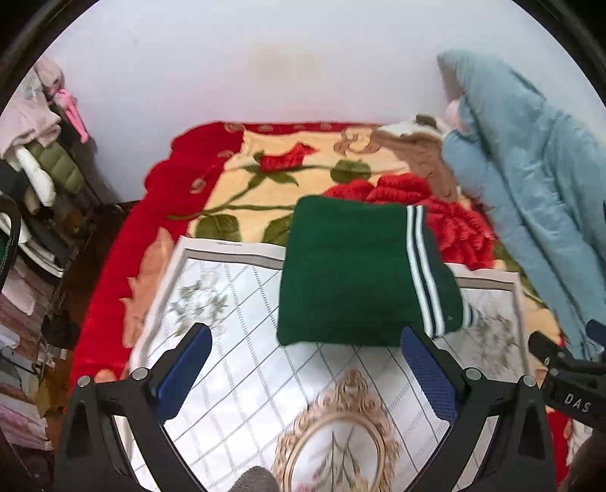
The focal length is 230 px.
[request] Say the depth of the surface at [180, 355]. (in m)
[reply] 0.081
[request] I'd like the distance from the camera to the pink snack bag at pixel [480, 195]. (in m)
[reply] Not in frame.
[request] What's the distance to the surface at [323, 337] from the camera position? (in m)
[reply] 0.340
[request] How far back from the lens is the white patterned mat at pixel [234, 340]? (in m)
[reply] 0.378
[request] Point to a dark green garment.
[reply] [352, 276]
